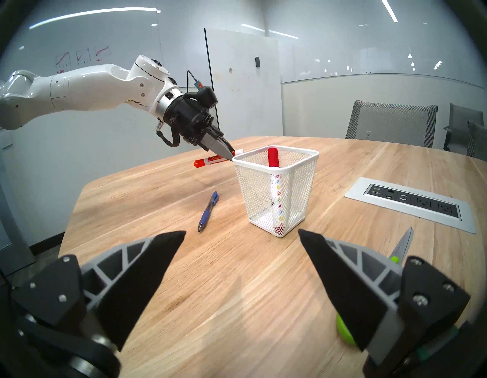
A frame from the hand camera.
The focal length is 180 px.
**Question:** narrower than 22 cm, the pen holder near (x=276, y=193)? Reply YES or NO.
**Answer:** YES

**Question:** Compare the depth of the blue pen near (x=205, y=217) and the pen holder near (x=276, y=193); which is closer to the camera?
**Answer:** The pen holder

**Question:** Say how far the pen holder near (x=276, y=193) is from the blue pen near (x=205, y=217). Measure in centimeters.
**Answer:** 14.8 cm

